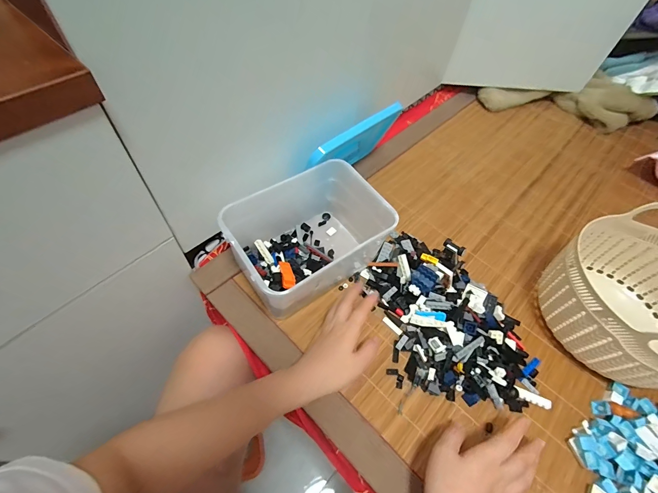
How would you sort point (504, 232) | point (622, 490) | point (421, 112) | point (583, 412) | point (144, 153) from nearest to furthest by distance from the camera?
point (144, 153) < point (622, 490) < point (583, 412) < point (504, 232) < point (421, 112)

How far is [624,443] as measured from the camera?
403mm

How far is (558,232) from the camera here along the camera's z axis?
61.0 centimetres

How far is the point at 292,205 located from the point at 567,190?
0.595 m

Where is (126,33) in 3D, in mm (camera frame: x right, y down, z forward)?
(-164, -173, 256)

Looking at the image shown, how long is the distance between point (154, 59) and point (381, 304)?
1.354ft

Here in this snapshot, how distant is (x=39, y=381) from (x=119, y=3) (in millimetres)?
468

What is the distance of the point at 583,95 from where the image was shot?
2.756 feet

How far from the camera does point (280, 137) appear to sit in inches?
18.98

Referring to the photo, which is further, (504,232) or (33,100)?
(504,232)

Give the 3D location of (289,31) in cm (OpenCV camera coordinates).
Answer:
(-5.1, -27.5, 40.7)

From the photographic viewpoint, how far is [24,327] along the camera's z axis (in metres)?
0.344

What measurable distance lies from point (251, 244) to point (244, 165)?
0.425ft

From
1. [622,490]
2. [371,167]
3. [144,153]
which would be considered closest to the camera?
[144,153]

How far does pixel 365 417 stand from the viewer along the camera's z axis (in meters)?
0.407

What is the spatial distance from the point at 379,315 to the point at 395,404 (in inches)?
4.87

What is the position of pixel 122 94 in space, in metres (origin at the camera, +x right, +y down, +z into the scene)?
(-0.177, -0.131, 0.271)

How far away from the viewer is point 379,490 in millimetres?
360

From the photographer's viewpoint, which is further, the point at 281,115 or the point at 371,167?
the point at 371,167

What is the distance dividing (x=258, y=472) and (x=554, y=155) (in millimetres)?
1012

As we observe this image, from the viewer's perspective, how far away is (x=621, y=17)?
0.735 metres

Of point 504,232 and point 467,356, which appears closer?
point 467,356

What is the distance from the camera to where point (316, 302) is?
1.624ft
